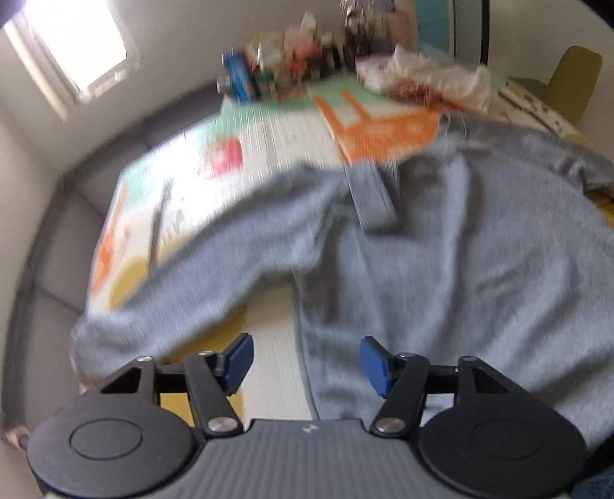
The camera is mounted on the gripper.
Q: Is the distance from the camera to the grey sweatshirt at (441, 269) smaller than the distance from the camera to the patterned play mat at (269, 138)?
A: Yes
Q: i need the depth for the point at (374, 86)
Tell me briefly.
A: I'd estimate 0.55 m.
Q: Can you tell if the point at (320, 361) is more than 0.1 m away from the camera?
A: Yes
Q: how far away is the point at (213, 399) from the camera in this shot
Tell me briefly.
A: It's about 0.07 m away.
